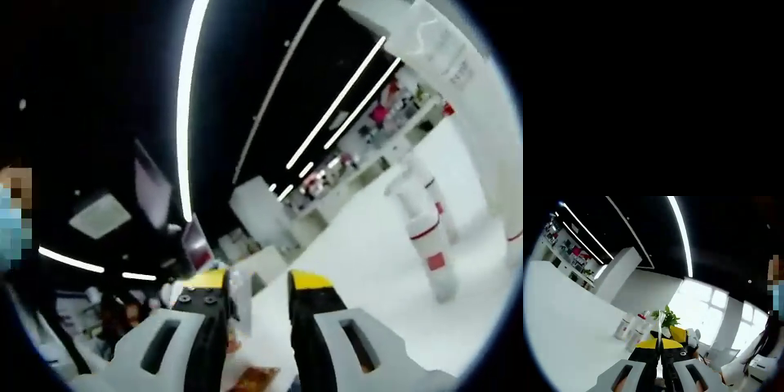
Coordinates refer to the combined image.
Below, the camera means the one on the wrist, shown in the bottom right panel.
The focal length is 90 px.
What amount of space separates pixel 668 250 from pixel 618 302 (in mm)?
2820

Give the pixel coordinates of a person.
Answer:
(763, 355)

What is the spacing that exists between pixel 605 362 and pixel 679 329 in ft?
0.601

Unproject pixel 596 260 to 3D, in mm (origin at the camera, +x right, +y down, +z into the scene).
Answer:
(-3615, -2311, 3834)

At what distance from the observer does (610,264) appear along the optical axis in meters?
2.573

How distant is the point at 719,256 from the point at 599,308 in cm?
253.4

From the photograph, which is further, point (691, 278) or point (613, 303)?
point (613, 303)

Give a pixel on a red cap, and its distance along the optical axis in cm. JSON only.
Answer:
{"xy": [641, 316], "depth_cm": 39.8}

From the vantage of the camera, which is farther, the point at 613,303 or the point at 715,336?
the point at 613,303

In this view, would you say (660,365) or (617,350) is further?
(660,365)

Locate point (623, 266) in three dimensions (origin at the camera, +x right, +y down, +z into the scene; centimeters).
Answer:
(-115.6, -109.2, 258.9)

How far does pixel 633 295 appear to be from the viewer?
3.363m

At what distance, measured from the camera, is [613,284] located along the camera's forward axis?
2.518m

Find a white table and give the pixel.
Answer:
(571,326)

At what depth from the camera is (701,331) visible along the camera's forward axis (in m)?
2.008

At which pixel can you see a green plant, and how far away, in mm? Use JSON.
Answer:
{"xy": [668, 317], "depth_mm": 1011}

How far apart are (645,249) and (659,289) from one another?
1.507 metres

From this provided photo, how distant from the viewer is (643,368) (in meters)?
0.049

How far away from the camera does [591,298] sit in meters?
0.553

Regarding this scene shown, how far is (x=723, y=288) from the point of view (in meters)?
2.371

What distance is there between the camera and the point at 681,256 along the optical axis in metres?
2.321
